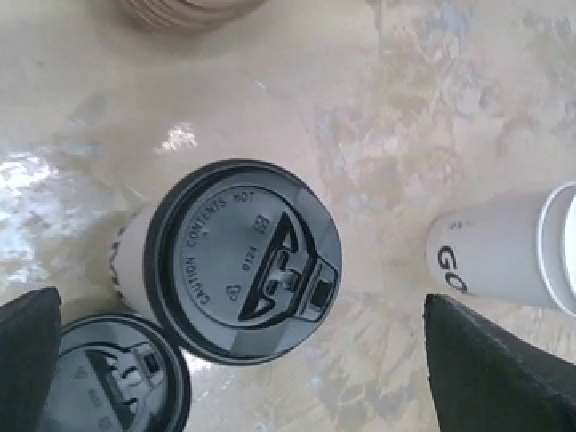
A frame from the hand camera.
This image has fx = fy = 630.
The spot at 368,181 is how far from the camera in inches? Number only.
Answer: 18.0
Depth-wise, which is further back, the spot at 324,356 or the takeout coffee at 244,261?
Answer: spot at 324,356
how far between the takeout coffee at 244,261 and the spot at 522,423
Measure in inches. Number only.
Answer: 7.0
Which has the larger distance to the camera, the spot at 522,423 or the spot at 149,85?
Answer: spot at 149,85
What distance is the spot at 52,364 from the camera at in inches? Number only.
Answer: 5.6
